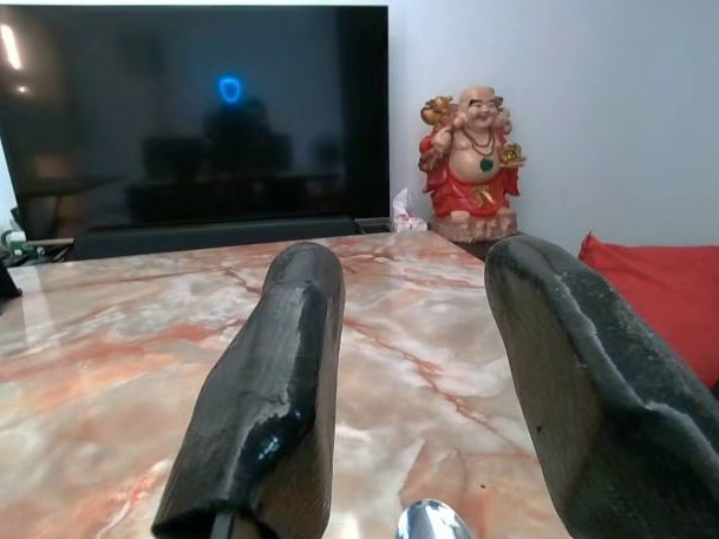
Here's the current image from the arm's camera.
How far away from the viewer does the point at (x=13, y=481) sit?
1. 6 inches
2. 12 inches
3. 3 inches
2.

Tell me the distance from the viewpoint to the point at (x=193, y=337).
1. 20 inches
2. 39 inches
1.

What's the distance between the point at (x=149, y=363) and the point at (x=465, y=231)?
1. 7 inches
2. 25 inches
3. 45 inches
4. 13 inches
3.

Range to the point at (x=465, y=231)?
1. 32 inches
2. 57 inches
2.

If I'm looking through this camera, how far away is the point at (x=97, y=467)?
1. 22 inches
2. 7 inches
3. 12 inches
3.

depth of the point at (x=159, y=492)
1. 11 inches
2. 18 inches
1.

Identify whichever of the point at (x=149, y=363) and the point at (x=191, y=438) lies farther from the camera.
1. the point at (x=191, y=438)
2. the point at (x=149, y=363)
2.

